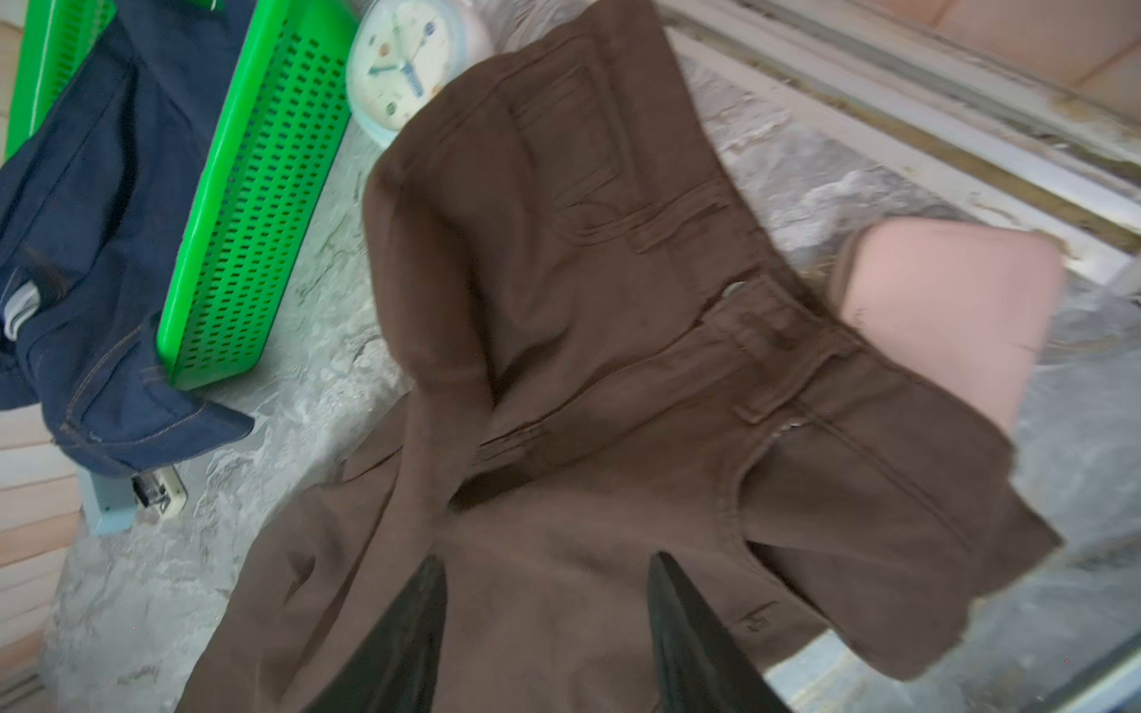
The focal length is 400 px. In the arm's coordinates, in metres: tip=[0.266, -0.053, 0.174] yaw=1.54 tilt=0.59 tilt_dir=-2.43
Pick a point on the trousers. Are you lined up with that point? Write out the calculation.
Trousers: at (648, 402)
Going straight down, the gripper lands at: (639, 439)
Offset right in the picture ≈ 0.003 m
Offset up in the picture ≈ 0.016 m
Picture right, in the arm's axes = (cos(yaw), sin(yaw)) = (cos(1.54), sin(1.54)) = (0.031, 1.000)
Picture up, in the arm's axes = (-sin(yaw), cos(yaw)) = (-1.000, 0.031)
Move = offset right × picture right + offset up × picture up = 0.003 × (0.031, 1.000) + 0.016 × (-1.000, 0.031) = (-0.016, 0.003) m
Goal = tip + move = (0.266, -0.053) + (-0.016, 0.003) = (0.250, -0.050) m
Length of the move = √((-0.016)² + 0.003²) = 0.016 m
Lined up (within 0.02 m)? 0.016 < 0.02, so yes
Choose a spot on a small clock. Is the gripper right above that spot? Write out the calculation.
Small clock: at (422, 40)
Going straight down, the gripper lands at: (639, 439)
Offset right in the picture ≈ -0.137 m
Offset up in the picture ≈ 0.229 m
Picture right, in the arm's axes = (cos(yaw), sin(yaw)) = (cos(1.54), sin(1.54)) = (0.031, 1.000)
Picture up, in the arm's axes = (-sin(yaw), cos(yaw)) = (-1.000, 0.031)
Move = offset right × picture right + offset up × picture up = -0.137 × (0.031, 1.000) + 0.229 × (-1.000, 0.031) = (-0.233, -0.130) m
Goal = tip + move = (0.266, -0.053) + (-0.233, -0.130) = (0.033, -0.183) m
Length of the move = √((-0.233)² + (-0.130)²) = 0.267 m
Lined up (within 0.02 m)? 0.267 ≥ 0.02, so no
